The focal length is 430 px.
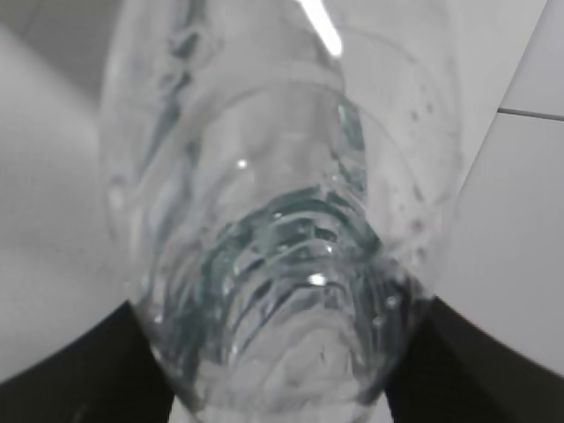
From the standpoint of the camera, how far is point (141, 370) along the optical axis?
81 mm

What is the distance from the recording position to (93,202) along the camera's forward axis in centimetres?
17.8

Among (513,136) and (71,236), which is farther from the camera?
(513,136)

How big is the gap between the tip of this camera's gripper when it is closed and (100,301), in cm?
10.7

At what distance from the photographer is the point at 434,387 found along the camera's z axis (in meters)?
0.075

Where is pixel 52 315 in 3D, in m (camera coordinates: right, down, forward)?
(-0.093, 0.048, 0.176)

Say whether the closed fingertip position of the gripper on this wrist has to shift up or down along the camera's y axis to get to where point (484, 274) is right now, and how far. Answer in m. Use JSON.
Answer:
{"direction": "down", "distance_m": 0.050}

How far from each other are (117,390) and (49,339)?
132mm

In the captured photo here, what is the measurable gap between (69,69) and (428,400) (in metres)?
0.156

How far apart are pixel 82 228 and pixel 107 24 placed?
8.1 cm

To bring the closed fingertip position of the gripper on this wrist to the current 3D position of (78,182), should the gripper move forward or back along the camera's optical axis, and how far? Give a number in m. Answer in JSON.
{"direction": "forward", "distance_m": 0.051}

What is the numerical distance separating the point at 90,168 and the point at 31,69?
41 millimetres

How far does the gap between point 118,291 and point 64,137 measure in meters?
0.073

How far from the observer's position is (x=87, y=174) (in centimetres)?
17.3

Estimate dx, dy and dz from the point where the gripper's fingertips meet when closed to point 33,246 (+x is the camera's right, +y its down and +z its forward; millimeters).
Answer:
(-93, -6, 44)

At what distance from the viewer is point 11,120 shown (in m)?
0.150

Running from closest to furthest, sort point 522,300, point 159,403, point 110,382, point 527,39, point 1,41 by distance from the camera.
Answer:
1. point 110,382
2. point 159,403
3. point 1,41
4. point 522,300
5. point 527,39

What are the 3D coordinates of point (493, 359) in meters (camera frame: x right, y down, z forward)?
(0.035, 0.027, 0.072)

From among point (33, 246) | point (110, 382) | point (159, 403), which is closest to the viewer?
point (110, 382)

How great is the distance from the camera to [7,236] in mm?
157

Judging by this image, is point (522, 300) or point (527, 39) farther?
point (527, 39)

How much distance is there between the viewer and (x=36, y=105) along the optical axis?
0.507 ft

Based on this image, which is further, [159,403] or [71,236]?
[71,236]

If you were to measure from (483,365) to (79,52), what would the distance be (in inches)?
6.38

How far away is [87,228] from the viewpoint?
0.178 metres

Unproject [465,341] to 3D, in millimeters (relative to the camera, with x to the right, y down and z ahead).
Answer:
(33, 26, 78)

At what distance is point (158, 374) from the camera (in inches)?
3.56
